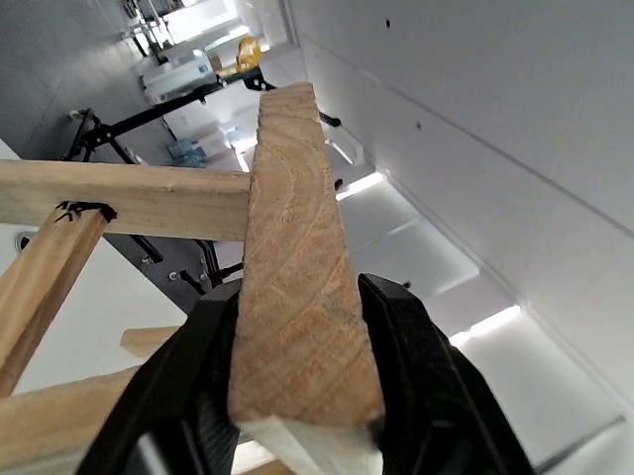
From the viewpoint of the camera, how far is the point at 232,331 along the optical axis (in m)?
0.069

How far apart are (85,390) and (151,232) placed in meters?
0.076

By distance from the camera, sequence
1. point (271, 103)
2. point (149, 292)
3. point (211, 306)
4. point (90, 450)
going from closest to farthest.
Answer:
point (90, 450) < point (211, 306) < point (271, 103) < point (149, 292)

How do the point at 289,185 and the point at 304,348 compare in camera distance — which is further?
the point at 289,185

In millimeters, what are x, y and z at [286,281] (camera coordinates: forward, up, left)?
(73, -6, 7)

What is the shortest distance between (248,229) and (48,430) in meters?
0.075

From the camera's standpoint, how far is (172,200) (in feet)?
0.405

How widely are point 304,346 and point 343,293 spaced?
0.050 feet

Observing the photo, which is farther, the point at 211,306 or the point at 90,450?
the point at 211,306

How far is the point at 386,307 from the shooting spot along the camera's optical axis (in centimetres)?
6.8

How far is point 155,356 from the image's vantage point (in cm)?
6.0

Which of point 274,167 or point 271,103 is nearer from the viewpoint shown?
point 274,167

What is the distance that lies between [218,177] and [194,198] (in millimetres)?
13

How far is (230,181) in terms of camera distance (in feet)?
0.389

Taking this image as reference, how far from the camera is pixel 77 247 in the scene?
123mm

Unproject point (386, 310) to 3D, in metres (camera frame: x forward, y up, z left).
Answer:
(0.068, -0.012, -0.016)

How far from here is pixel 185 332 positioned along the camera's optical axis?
65 mm

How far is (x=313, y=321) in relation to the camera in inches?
2.60

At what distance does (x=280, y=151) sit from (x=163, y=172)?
53mm

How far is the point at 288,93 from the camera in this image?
0.457 feet

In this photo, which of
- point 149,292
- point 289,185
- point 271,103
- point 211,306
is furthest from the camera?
point 149,292

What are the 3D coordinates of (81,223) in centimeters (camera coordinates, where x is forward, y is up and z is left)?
(12.7, 1.5, 10.0)
